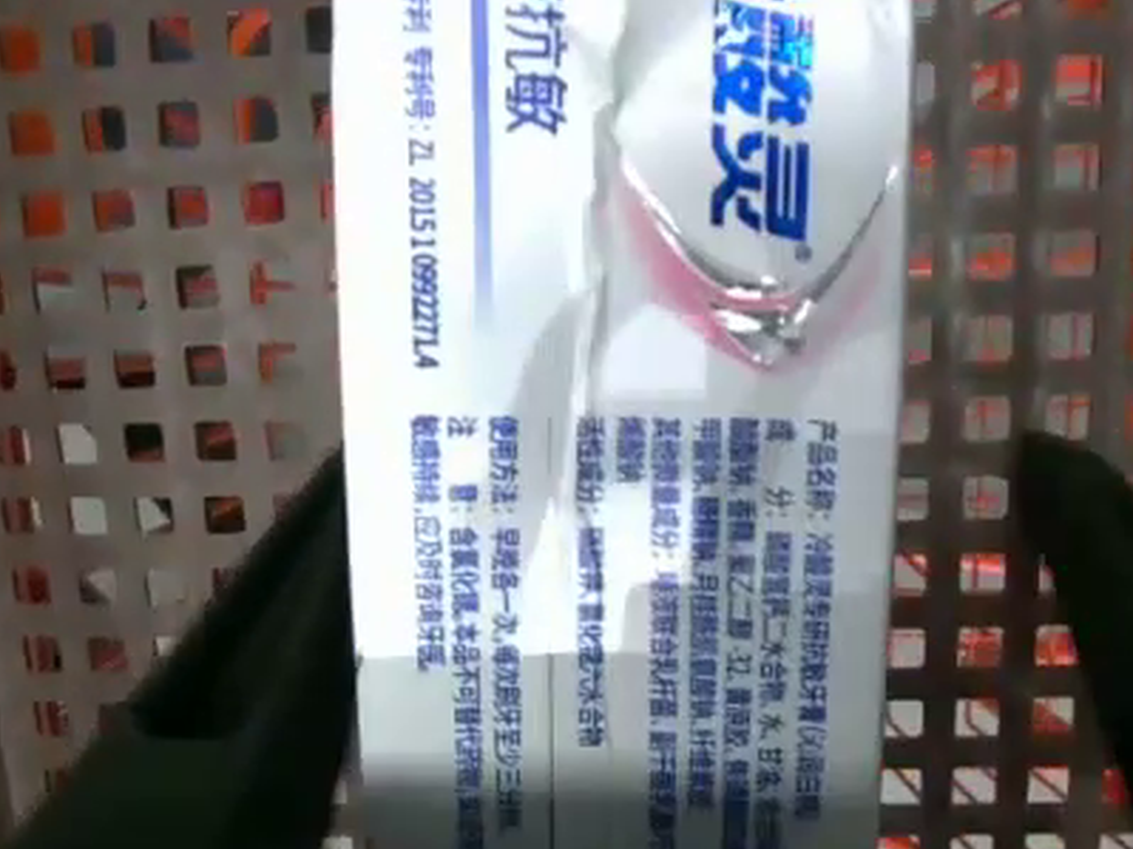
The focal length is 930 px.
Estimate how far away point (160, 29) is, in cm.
12.8
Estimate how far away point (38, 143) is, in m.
0.13
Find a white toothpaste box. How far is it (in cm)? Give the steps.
Location: (623, 134)
Edges: (347, 478), (893, 478)
Apparent span = 893 - 347 = 546 px
Physical span ≈ 4.2 cm
Depth = focal length × physical span / apparent span = 930 × 4.2 / 546 = 7.2 cm
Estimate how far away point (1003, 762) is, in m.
0.14
